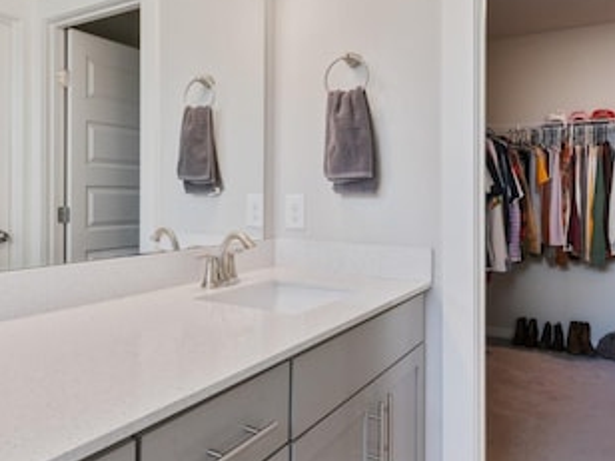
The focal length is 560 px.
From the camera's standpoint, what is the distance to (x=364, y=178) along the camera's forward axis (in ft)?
5.84

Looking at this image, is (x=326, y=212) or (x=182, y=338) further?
(x=326, y=212)

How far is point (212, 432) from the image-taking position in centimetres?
82

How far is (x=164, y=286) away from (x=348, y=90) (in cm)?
86

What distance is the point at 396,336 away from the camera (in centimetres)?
152

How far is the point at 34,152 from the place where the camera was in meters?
1.18

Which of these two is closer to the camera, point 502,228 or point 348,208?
point 348,208

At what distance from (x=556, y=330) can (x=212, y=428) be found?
3994 mm

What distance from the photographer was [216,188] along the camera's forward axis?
1.80m

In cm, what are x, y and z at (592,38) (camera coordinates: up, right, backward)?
(139, 201, -423)

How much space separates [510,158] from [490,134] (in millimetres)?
362

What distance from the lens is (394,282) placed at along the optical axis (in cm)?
174

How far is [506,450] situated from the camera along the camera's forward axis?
8.53 feet

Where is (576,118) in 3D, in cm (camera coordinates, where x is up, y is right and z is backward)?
(79, 183, -410)

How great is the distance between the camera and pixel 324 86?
188cm

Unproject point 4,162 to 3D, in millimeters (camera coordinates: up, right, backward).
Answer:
(147, -655, -1122)

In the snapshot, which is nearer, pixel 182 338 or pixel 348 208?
pixel 182 338

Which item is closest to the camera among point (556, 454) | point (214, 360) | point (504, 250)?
point (214, 360)

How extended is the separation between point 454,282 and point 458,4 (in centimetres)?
81

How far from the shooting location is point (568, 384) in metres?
3.59

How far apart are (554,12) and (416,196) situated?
2.86 metres

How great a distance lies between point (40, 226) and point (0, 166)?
0.17 metres

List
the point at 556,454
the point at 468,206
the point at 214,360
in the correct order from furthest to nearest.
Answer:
the point at 556,454 → the point at 468,206 → the point at 214,360
